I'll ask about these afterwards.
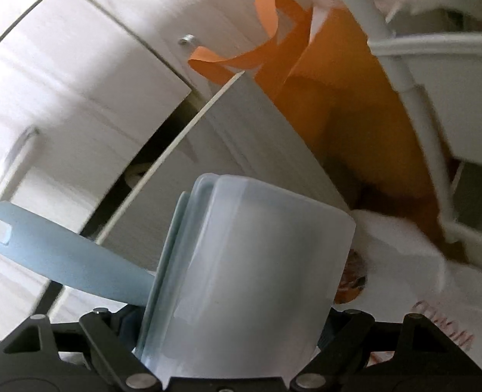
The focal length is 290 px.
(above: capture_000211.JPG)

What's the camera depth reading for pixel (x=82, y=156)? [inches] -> 10.5 in, roughly.
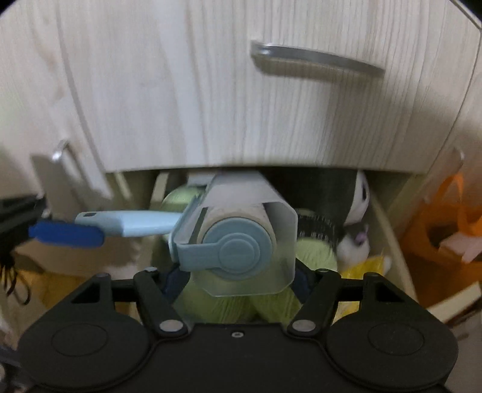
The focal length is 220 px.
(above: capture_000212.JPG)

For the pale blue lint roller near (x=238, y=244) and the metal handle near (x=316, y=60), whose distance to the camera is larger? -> It's the metal handle.
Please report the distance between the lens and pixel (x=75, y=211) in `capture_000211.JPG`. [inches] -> 10.6 in from the camera.
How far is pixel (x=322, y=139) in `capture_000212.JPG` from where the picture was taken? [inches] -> Around 7.0 in.
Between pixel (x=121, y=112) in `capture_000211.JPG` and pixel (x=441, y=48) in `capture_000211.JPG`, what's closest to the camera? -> That would be pixel (x=441, y=48) in `capture_000211.JPG`.
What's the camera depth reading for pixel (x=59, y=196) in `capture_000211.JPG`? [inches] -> 10.2 in from the camera.
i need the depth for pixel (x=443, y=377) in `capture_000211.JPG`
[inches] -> Looks like 1.8 in.
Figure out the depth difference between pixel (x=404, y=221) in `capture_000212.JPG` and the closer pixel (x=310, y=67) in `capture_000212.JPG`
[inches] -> My estimate is 6.0 in.
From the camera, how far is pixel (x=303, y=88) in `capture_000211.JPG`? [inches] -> About 10.4 in.
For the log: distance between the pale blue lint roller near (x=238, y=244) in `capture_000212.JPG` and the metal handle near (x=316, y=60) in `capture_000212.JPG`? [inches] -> It comes to 5.2 in.
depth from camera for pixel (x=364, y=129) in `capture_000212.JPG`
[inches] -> Roughly 6.6 in.
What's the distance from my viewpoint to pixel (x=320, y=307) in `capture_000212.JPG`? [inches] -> I'd say 2.5 in.
